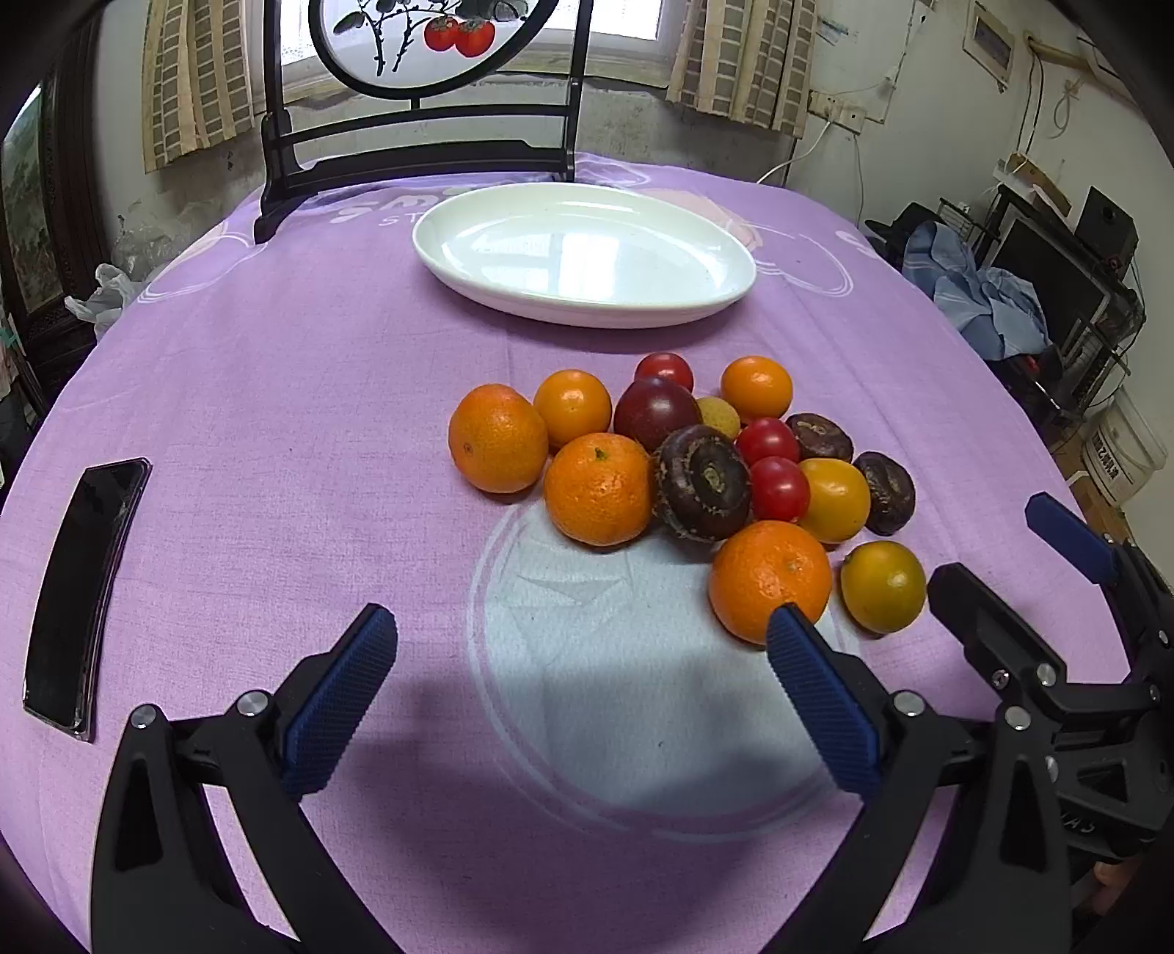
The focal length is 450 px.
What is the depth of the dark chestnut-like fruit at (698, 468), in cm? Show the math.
Physical span ≈ 4.2 cm
Edge pixels: (694, 425), (705, 541)
Span in the image = √((705 − 694)² + (541 − 425)²) = 117 px
Distance from the camera = focal length × physical span / span in the image = 450 × 4.2 / 117 = 16.2 cm
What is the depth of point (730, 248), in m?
0.323
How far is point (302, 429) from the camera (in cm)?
19.4
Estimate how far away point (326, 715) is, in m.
0.069
